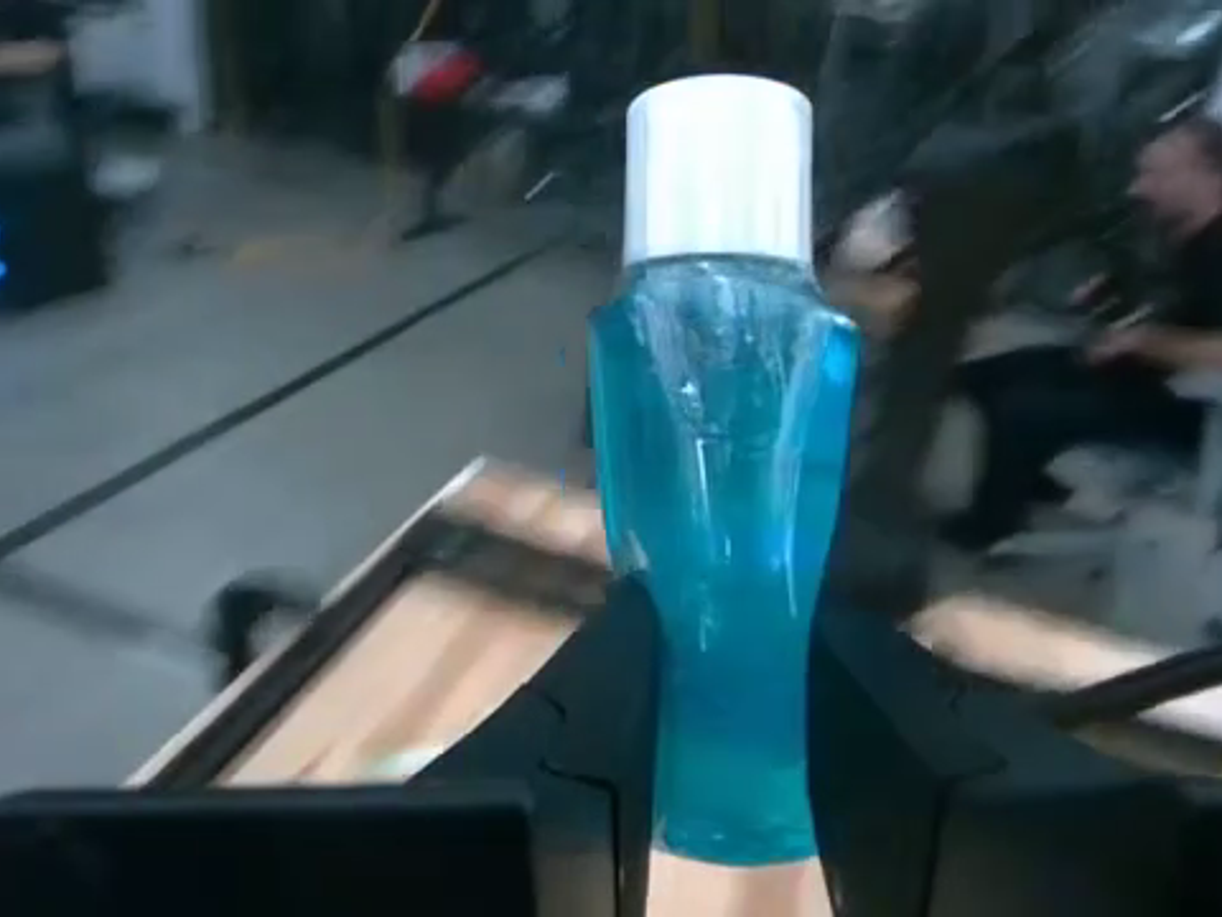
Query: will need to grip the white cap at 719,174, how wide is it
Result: Around 0.9 inches
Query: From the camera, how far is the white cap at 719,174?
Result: Around 3.8 inches
